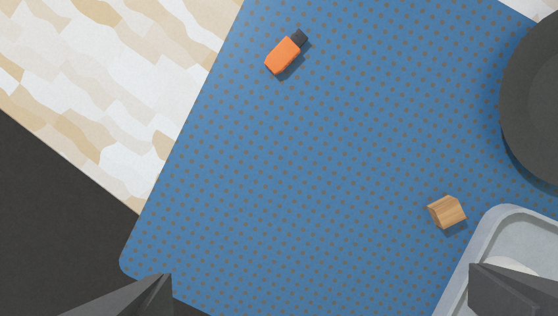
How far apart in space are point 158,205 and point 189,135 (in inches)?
2.80

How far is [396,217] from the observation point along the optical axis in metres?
0.29

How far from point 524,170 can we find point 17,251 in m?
0.77

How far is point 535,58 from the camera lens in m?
0.27

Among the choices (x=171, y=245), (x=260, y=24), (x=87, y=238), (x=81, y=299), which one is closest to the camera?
(x=260, y=24)

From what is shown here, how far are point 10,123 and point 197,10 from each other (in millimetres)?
916

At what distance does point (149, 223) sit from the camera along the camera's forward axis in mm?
290

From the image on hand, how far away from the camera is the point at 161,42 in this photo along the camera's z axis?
0.27 metres

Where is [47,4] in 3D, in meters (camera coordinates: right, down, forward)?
(-0.200, -0.133, 0.270)

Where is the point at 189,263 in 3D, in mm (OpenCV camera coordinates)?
(-84, 100, 295)

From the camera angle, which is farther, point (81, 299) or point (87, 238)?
point (87, 238)

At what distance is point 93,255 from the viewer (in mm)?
679

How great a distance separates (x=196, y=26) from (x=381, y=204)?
0.23 metres

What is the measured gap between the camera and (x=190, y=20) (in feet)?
0.89

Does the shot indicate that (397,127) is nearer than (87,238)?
Yes

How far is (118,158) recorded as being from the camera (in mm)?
285

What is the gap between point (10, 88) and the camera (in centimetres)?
27.7
